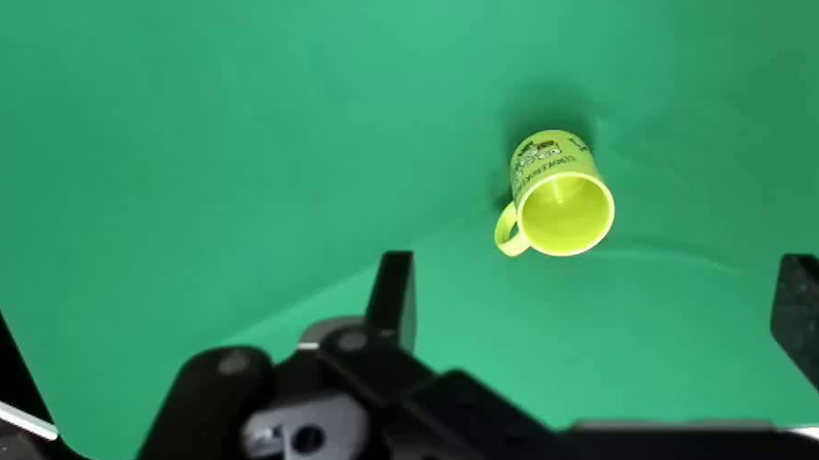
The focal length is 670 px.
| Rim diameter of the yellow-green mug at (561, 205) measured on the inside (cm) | 8.4 |
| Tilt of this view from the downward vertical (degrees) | 32 |
